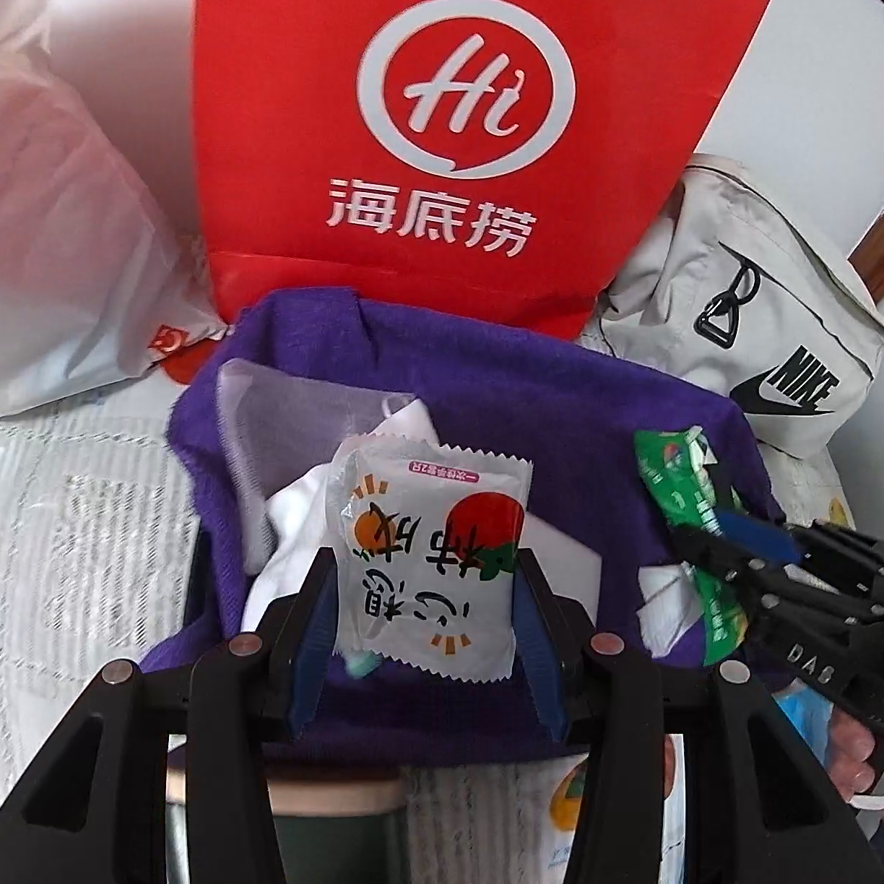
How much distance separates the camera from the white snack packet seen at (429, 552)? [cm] about 11.0 centimeters
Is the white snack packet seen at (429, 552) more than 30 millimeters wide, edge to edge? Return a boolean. true
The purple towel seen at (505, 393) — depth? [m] about 0.254 meters
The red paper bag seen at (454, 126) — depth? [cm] about 14.5 centimeters
